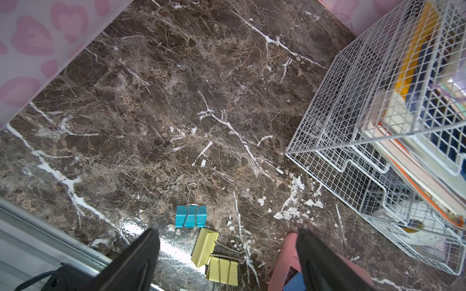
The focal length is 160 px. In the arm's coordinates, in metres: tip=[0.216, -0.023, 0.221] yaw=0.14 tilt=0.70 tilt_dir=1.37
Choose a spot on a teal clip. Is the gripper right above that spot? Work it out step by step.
Teal clip: at (191, 216)
Where the gripper would land: (197, 196)
Offset right in the picture: about -0.011 m
Offset up in the picture: about -0.027 m
Picture right, in the arm's axes = (cos(yaw), sin(yaw)) = (cos(0.14), sin(0.14)) = (0.990, 0.140)
Picture up, in the arm's axes = (-sin(yaw), cos(yaw)) = (-0.140, 0.990)
Move = offset right * picture right + offset up * picture up = -0.011 * (0.990, 0.140) + (-0.027) * (-0.140, 0.990) = (-0.007, -0.028) m
Goal = tip + move = (0.216, -0.023) + (-0.007, -0.028) = (0.209, -0.051) m
Length of the move = sqrt((-0.007)^2 + (-0.028)^2) = 0.029 m
Lined up (within 0.02 m)? 0.029 >= 0.02, so no
